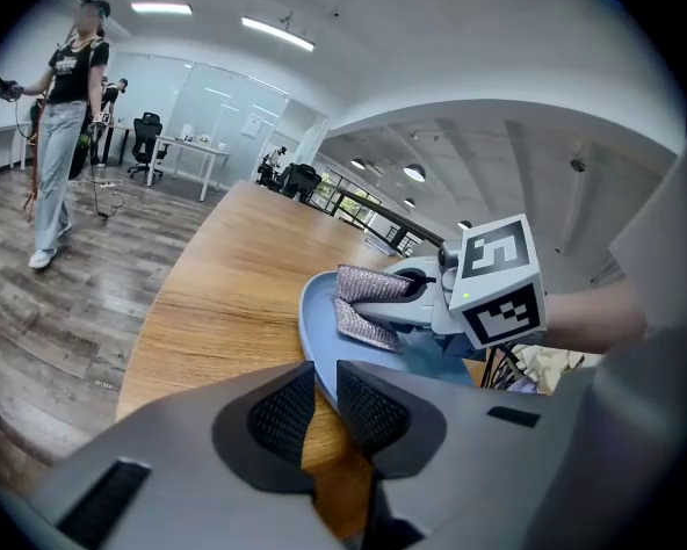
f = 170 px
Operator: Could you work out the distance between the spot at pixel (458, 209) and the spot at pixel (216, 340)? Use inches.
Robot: It's about 253.3 in.
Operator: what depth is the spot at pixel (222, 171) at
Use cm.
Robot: I'd estimate 255.6 cm.
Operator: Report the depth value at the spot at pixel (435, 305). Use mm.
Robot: It's roughly 155 mm from the lens.
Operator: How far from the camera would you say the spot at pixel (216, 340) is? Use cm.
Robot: Roughly 11.2 cm from the viewpoint.
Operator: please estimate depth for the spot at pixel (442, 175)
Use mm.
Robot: 4216 mm, roughly.
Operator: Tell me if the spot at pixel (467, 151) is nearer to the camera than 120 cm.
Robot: nope
